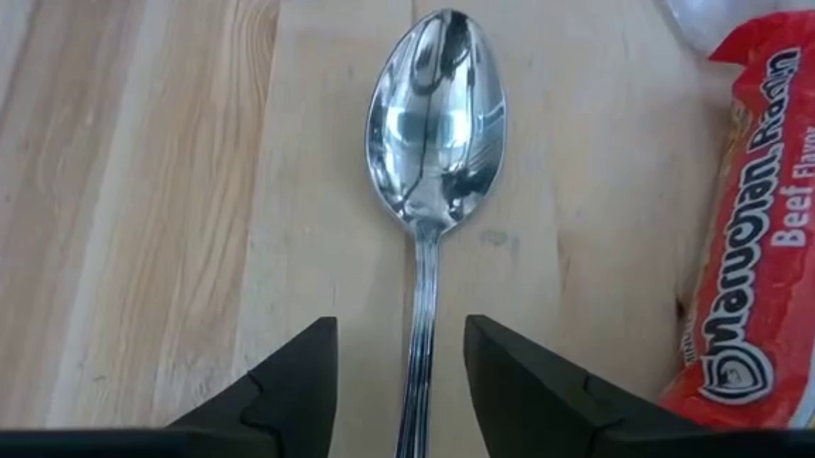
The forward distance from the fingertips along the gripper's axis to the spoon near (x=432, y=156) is 2 cm.
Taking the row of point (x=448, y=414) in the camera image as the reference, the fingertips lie above it.
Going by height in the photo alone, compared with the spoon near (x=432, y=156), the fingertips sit lower.
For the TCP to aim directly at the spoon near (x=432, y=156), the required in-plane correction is 1 cm to the right and 4 cm up.
